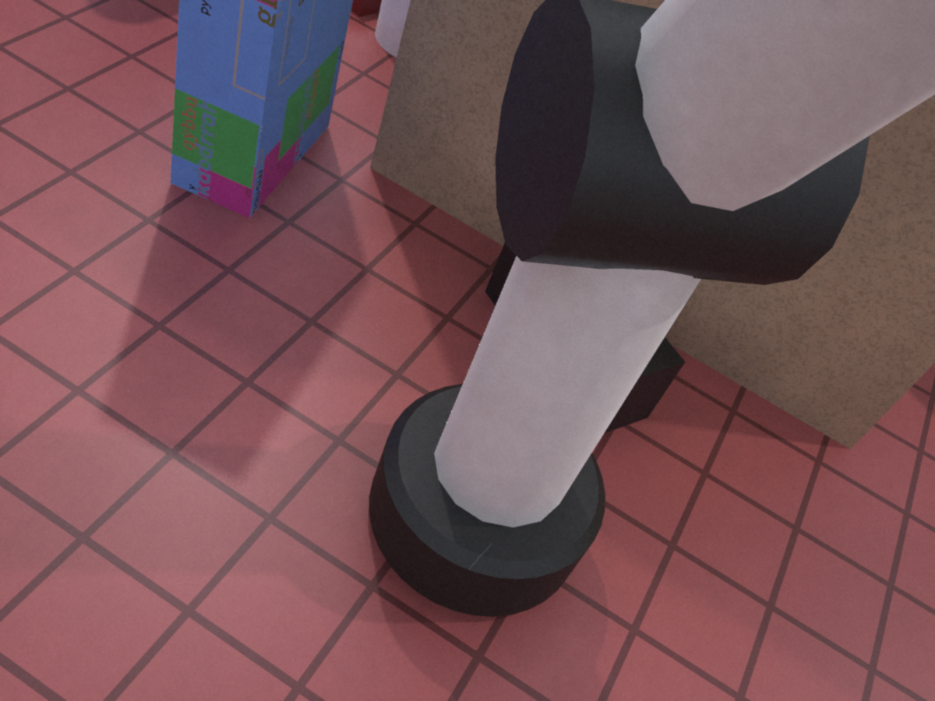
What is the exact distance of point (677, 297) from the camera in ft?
0.767

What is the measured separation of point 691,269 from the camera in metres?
0.219

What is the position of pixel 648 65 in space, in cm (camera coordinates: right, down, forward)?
(3.5, -5.6, 18.5)

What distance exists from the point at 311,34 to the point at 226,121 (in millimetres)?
51

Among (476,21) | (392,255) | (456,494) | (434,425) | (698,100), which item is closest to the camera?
(698,100)

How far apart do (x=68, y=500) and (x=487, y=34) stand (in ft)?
0.791

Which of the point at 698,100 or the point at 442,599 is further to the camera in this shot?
the point at 442,599

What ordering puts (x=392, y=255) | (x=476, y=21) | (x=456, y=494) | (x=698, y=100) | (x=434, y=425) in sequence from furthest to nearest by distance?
(x=392, y=255)
(x=476, y=21)
(x=434, y=425)
(x=456, y=494)
(x=698, y=100)

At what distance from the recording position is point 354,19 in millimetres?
549

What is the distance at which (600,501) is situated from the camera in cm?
32.4

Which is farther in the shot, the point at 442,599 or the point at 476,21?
the point at 476,21

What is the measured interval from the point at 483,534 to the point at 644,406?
0.118 m

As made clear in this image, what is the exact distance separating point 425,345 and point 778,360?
0.509ft

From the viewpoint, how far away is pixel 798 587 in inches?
14.41

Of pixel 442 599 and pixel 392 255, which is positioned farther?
pixel 392 255

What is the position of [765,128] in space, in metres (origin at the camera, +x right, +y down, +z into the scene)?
(0.053, -0.040, 0.169)

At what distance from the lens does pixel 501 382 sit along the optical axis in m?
0.266

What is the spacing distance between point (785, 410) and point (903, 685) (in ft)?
0.414

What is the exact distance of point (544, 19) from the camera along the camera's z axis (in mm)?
215

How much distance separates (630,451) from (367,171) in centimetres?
18.8

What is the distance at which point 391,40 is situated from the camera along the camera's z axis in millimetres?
530

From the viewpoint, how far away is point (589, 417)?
266 millimetres

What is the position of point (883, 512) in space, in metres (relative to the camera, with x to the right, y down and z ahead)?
(0.178, 0.069, 0.404)
